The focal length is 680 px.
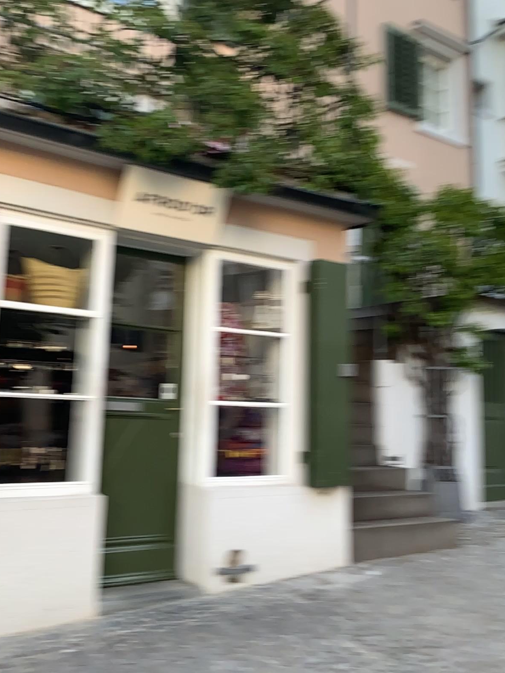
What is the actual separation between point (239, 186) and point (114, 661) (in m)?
2.89

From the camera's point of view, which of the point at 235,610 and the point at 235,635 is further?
the point at 235,610

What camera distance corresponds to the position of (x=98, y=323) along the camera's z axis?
4256mm

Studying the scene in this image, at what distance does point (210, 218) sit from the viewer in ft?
15.2

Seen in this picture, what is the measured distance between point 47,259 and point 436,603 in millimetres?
3240

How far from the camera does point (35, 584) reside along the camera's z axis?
3.82 meters

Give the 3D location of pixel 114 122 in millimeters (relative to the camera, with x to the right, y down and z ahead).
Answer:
(-820, -1274, 3992)

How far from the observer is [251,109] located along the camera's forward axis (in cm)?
441

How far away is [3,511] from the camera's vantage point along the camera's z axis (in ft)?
12.4

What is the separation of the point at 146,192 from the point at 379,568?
3.13m

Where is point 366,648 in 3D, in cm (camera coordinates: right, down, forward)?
(60, 164, 362)

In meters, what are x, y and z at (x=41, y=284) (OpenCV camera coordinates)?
(-1.29, -0.31, 4.11)

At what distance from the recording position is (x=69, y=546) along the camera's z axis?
13.0 ft

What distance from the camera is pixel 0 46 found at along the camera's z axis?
389 centimetres

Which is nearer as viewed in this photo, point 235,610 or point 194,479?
point 235,610

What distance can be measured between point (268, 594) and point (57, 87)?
10.9ft

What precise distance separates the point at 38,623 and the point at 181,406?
1.62 metres

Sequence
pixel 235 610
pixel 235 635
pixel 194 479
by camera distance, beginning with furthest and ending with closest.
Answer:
pixel 194 479, pixel 235 610, pixel 235 635

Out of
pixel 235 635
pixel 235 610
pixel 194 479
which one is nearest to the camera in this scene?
pixel 235 635

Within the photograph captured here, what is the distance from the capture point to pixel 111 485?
14.8 ft

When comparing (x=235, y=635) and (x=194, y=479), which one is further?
(x=194, y=479)

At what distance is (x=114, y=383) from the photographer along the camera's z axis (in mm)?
4566

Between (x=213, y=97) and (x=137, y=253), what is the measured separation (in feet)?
3.92
